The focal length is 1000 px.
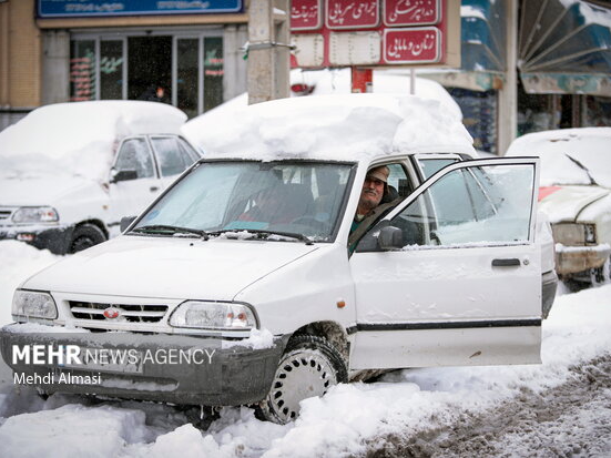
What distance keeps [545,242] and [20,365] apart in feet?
11.1

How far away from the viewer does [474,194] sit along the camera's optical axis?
637cm

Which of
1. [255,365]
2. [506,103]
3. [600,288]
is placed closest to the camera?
[255,365]

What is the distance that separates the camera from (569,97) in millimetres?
25050

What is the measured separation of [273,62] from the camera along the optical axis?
9458mm

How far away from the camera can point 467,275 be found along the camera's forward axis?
5.80 metres

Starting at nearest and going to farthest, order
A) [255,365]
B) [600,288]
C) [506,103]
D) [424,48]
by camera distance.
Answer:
[255,365], [600,288], [424,48], [506,103]

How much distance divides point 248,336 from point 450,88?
1672 cm

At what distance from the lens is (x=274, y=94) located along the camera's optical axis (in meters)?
9.45

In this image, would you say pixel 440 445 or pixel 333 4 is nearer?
pixel 440 445

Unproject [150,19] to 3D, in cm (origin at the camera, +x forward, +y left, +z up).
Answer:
(2138, 332, 449)

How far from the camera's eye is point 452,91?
69.0 ft

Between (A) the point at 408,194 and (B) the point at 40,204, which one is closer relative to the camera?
(A) the point at 408,194

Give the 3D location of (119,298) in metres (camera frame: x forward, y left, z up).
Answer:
(4.94, 0.92, -0.35)

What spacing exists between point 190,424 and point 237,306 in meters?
0.62

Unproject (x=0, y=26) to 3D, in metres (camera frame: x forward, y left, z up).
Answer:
(21.78, 6.64, 4.42)

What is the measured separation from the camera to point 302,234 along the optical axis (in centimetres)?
567

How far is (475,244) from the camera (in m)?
5.91

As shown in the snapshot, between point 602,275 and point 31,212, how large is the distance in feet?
19.5

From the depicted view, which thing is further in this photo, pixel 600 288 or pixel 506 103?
pixel 506 103

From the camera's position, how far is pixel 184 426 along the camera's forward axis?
479 cm

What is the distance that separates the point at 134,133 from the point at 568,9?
1271 centimetres

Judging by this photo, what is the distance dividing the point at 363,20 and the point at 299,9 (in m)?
1.26
